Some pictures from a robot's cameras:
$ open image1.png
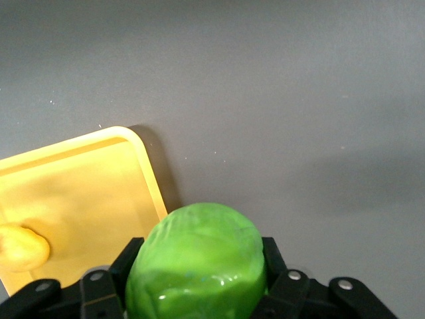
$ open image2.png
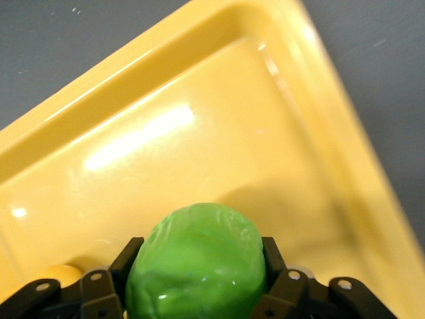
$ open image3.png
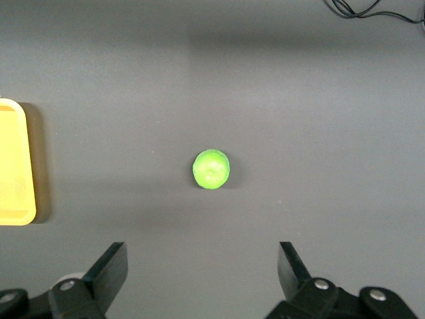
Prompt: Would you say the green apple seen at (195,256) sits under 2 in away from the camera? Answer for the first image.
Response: nope

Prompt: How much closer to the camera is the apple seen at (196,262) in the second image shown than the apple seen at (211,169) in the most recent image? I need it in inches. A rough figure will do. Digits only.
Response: 14

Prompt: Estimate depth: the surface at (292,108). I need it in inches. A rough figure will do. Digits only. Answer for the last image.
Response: 21

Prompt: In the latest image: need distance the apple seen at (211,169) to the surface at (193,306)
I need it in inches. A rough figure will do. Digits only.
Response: 14

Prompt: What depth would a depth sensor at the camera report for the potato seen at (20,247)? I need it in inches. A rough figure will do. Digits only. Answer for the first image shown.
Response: 15

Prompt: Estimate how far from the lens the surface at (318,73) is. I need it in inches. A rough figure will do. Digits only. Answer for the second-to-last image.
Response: 6

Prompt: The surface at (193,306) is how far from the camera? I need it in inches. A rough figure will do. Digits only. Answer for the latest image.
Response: 24

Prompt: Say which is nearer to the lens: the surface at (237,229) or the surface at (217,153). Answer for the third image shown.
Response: surface at (217,153)

